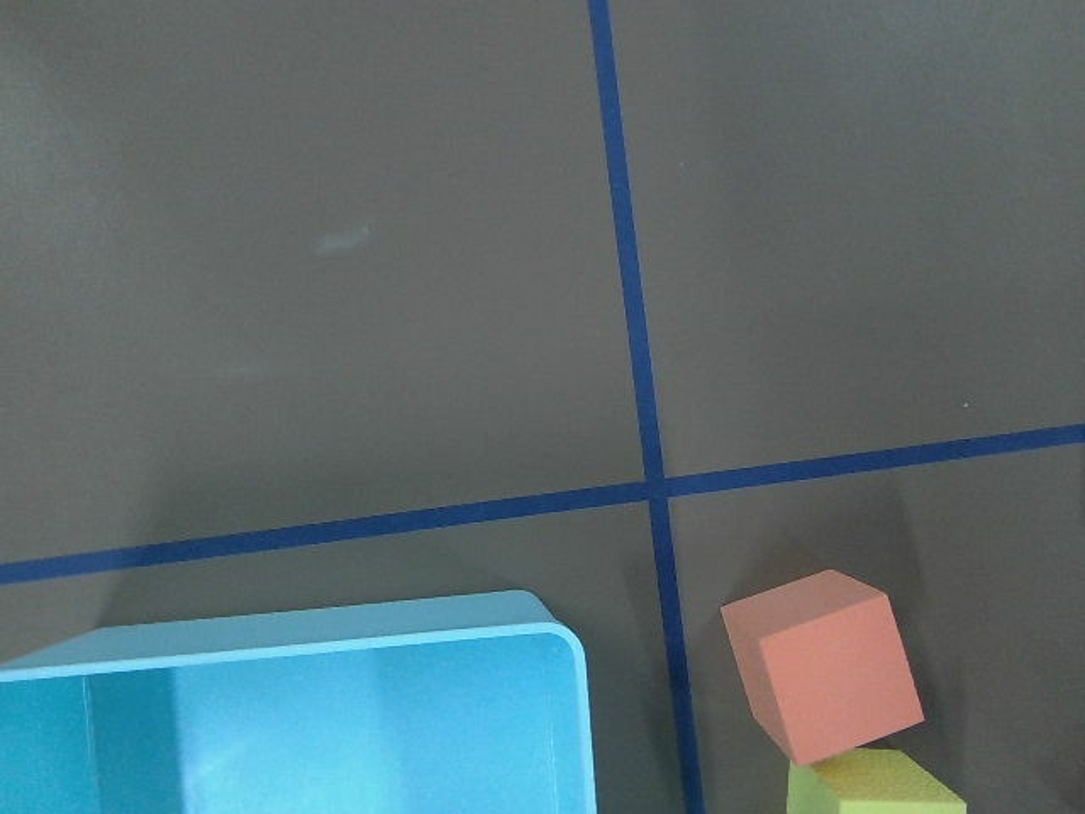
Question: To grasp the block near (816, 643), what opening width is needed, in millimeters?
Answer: 79 millimeters

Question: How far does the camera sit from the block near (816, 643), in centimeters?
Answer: 35.5 centimeters

